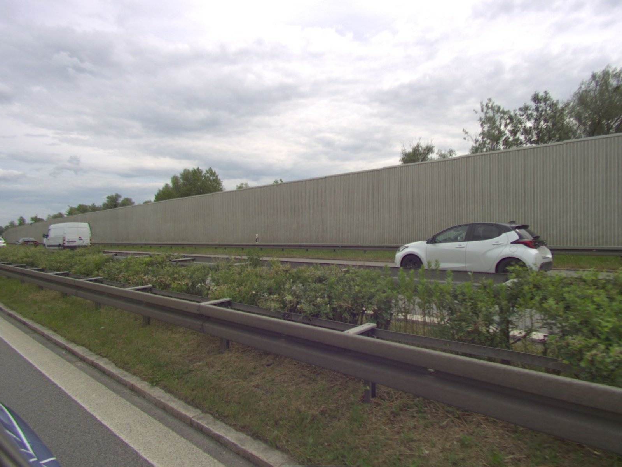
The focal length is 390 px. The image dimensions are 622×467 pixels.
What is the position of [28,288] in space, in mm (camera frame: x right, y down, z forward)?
(-7073, 1328, 9977)

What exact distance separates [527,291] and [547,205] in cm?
1395

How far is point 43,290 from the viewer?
9546 millimetres

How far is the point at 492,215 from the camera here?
16045 millimetres

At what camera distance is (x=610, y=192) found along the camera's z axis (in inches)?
523

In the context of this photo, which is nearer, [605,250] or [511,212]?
[605,250]

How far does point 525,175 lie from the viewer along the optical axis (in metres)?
15.1

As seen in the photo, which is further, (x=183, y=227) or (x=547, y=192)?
(x=183, y=227)

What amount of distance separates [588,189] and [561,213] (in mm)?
1199

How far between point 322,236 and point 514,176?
10762mm

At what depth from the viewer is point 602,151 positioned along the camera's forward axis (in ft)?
44.0

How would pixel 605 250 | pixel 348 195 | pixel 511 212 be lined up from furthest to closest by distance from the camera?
pixel 348 195 > pixel 511 212 > pixel 605 250

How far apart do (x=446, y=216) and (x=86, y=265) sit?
14.2 metres

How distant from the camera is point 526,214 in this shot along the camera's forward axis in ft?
49.7

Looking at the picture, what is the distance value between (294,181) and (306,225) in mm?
2836

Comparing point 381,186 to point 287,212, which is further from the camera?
point 287,212

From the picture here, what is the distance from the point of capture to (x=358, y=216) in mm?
20923

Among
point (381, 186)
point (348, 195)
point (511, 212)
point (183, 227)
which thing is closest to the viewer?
point (511, 212)

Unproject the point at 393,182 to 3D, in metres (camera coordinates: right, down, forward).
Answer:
(4.15, -2.48, 19.32)

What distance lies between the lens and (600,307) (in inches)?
93.1

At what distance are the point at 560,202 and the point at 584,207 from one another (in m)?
0.79

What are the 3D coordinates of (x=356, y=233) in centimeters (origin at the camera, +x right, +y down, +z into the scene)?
(250, -1, 2107)

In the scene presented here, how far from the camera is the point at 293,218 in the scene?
80.1 ft
